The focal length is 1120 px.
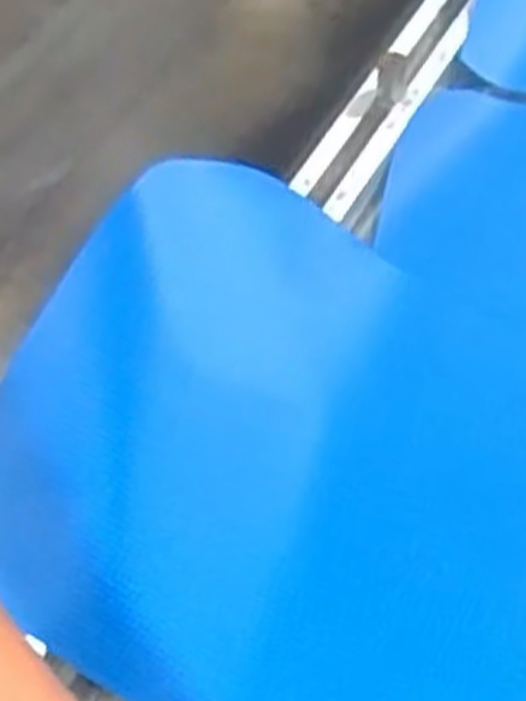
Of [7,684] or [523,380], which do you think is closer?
[7,684]

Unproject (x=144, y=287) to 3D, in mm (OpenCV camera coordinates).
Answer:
(-75, -40, 737)

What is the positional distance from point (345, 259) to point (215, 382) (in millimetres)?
146

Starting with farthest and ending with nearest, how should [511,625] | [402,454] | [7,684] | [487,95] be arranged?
[487,95] > [402,454] > [511,625] > [7,684]

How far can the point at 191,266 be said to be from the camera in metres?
0.755

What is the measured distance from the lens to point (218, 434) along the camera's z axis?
0.706 meters

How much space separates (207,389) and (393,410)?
0.404ft

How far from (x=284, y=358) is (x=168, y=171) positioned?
158mm

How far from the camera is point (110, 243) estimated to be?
74.5 cm

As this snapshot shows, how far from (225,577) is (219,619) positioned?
2.6 centimetres

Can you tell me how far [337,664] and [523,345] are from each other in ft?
0.876

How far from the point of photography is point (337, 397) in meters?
0.731

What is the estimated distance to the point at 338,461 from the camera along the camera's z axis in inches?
27.95

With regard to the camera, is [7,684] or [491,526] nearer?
[7,684]

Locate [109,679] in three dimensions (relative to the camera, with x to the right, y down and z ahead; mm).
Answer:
(-85, 183, 620)

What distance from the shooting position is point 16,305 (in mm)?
1940

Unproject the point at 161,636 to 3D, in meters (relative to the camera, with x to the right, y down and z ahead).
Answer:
(-0.058, 0.165, 0.640)

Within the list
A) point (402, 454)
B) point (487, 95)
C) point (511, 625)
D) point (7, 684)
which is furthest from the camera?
point (487, 95)

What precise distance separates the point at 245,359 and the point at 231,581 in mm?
149

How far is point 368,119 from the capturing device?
35.24 inches

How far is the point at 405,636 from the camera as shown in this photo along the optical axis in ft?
2.141

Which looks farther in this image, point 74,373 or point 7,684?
point 74,373

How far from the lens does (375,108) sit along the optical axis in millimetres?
897
